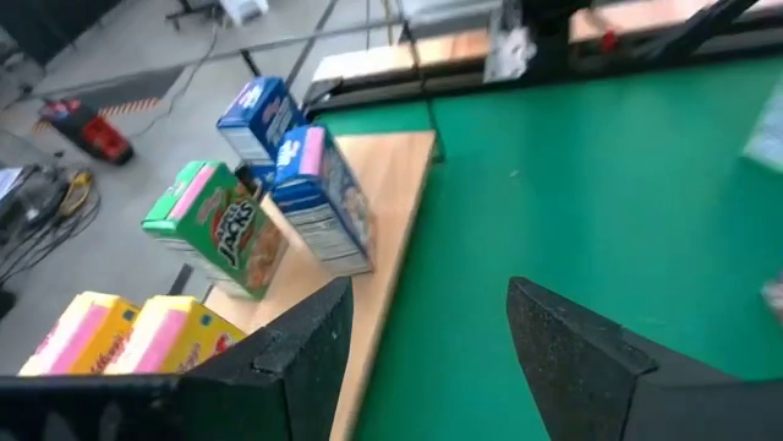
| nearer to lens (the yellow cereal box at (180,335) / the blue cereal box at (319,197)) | The yellow cereal box. |
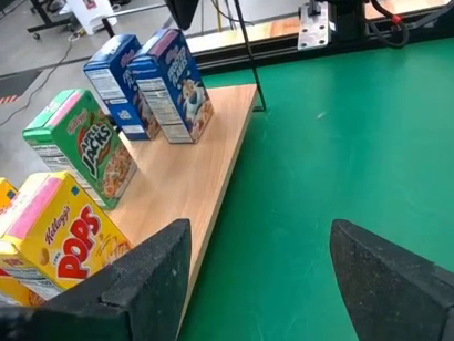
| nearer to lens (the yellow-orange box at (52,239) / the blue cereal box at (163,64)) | The yellow-orange box. |
